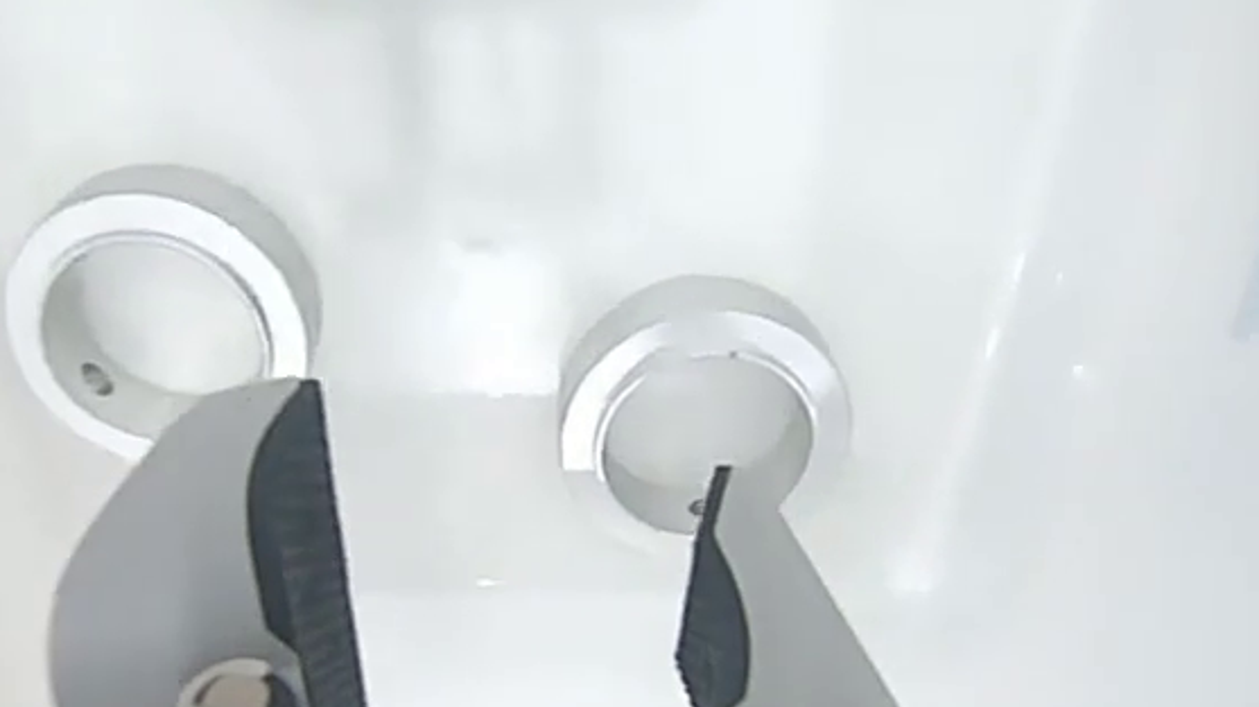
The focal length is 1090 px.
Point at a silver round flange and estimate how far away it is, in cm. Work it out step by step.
Location: (213, 249)
Opposite edges: (18, 365), (287, 232)
Apparent size = √((287 - 18)² + (365 - 232)²) = 300 px
Real size ≈ 5.0 cm
Distance from the camera = focal length · real size / apparent size = 1090 · 5.0 / 300 = 18.2 cm
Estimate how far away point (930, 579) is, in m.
0.217
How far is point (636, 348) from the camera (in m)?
0.175
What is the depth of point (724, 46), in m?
0.161
